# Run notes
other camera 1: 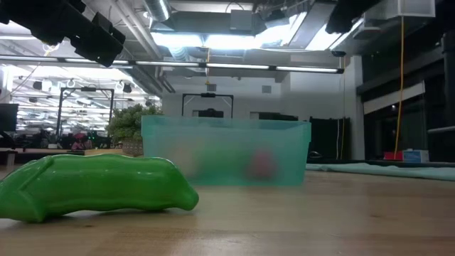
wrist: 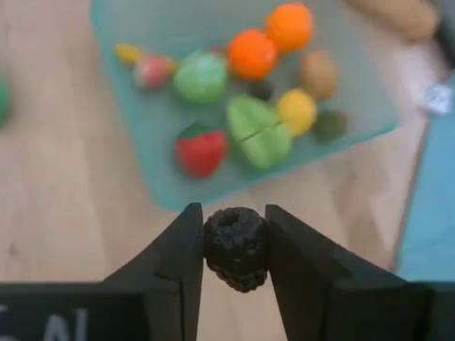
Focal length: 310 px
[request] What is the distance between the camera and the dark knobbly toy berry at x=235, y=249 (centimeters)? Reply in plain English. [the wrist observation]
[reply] Its depth is about 9.2 cm.
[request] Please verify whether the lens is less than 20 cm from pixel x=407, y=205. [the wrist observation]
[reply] No
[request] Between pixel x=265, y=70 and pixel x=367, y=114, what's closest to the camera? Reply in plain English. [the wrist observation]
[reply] Should be pixel x=265, y=70.
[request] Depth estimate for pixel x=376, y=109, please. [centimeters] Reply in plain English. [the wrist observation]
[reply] Its depth is about 40.3 cm.
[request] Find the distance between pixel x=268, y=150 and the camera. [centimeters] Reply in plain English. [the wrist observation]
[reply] The camera is 28.5 cm from pixel x=268, y=150.
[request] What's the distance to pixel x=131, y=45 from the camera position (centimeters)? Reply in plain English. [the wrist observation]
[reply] Maybe 31.3 cm.
